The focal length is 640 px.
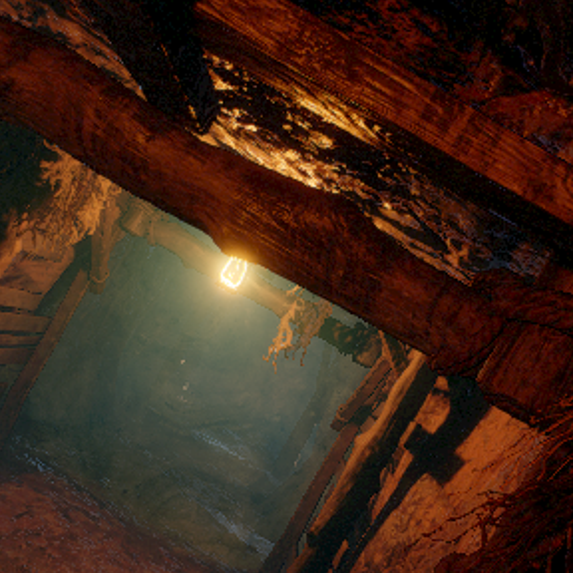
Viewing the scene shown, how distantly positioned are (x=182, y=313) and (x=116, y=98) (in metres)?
15.3

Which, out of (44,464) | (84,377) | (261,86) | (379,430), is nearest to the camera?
(261,86)

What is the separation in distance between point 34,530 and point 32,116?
6.04m

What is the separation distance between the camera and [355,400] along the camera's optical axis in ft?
26.4

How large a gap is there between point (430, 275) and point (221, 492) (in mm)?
10802

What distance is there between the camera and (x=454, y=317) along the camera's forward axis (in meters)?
2.50

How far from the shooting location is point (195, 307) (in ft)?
58.1

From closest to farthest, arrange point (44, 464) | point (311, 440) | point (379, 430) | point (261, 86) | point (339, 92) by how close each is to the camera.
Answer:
point (339, 92)
point (261, 86)
point (379, 430)
point (44, 464)
point (311, 440)

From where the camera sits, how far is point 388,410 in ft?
19.3

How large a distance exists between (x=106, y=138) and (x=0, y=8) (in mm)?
2904

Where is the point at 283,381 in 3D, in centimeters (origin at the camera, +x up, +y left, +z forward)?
(-345, 8, 2245)

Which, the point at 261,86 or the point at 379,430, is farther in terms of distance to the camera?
the point at 379,430

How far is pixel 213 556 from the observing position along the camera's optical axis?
925cm

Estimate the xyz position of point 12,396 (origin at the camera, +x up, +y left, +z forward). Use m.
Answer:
(-1.55, 3.72, 8.68)

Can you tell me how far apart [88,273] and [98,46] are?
4955 mm

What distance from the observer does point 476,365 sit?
2.49m

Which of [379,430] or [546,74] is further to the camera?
[379,430]

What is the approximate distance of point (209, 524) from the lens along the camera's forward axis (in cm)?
1047

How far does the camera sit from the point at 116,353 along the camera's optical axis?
44.7 feet

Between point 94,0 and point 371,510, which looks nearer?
point 94,0

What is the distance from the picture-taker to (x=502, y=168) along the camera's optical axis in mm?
1962

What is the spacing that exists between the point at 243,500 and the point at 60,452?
424 centimetres

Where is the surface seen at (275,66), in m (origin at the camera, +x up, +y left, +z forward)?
(0.66, 0.03, 2.09)
